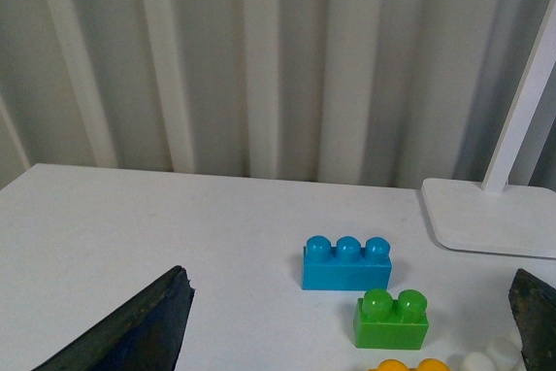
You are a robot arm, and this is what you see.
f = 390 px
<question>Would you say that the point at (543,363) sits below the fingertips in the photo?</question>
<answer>Yes.</answer>
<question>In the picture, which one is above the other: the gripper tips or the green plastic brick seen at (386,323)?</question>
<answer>In the picture, the gripper tips are above the green plastic brick seen at (386,323).</answer>
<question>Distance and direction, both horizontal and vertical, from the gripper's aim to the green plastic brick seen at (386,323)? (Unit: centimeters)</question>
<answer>You'd go 6.1 centimeters to the right and 20.3 centimeters down.</answer>
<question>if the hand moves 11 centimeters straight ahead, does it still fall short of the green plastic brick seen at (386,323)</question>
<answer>yes</answer>
